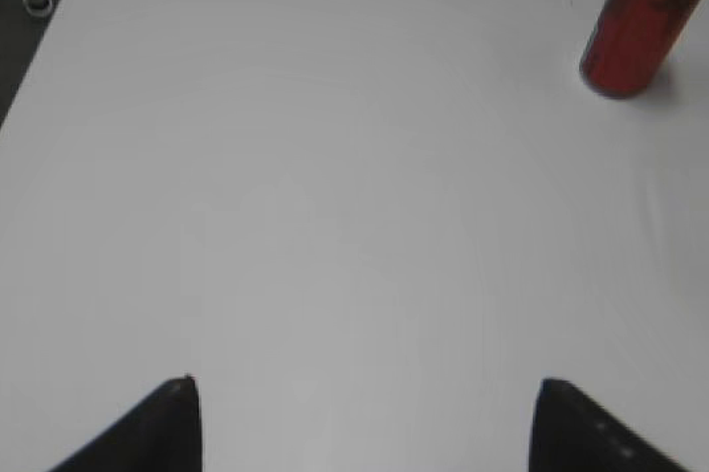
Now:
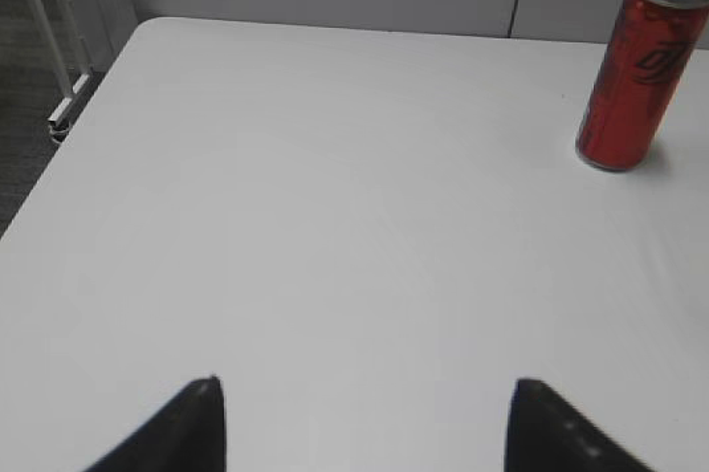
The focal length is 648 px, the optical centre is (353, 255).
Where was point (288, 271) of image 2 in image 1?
[272, 214]
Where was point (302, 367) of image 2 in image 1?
[287, 320]
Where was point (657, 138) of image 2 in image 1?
[667, 62]
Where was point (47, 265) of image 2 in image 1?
[22, 206]
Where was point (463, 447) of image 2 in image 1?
[443, 403]
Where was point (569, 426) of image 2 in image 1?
on the gripper
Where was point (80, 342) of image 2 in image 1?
[62, 292]
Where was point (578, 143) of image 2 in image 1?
[583, 66]
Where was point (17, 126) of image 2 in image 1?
out of view
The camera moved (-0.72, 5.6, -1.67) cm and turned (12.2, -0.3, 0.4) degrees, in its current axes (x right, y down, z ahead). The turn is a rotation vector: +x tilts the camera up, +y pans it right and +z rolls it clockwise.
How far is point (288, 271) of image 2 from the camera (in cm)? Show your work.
In image 1: (272, 214)
Lens distortion: small
Corrected for the turn = (272, 214) rotated by (-12.2, 0.3, -0.4) degrees = (275, 353)
Shift in y = 353 - 271 = 82 px
Pixels from centre = 353 - 255 = 98 px
Depth = (focal length · move down - pixels from centre · move ahead) / shift = (648 · 5.6 - 98 · (-1.67)) / 82 = (3628.8 - (-163.66)) / 82 = 3792.46 / 82 = 46.2 cm
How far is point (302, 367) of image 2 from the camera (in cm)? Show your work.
In image 1: (287, 320)
Lens distortion: small
Corrected for the turn = (287, 320) rotated by (-12.2, 0.3, -0.4) degrees = (288, 465)
Shift in y = 465 - 367 = 98 px
Pixels from centre = 465 - 255 = 210 px
Depth = (focal length · move down - pixels from centre · move ahead) / shift = (648 · 5.6 - 210 · (-1.67)) / 98 = (3628.8 - (-350.7)) / 98 = 3979.5 / 98 = 40.6 cm
